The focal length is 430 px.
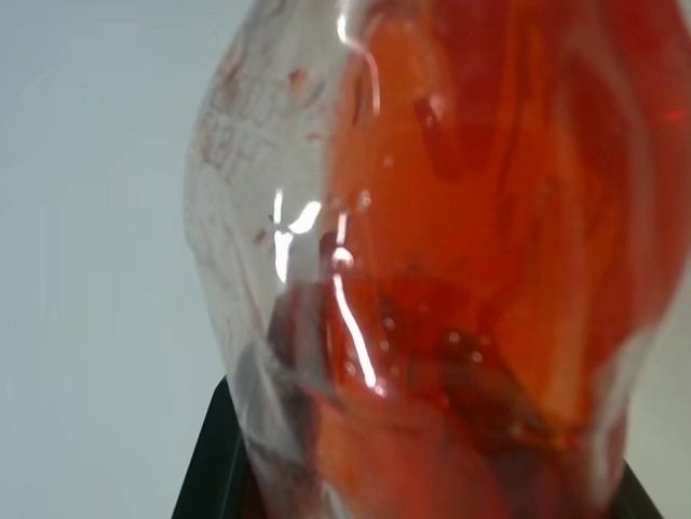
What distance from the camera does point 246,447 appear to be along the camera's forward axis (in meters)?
0.068

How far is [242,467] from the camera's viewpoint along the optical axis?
6.4 cm

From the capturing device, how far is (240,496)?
62 millimetres
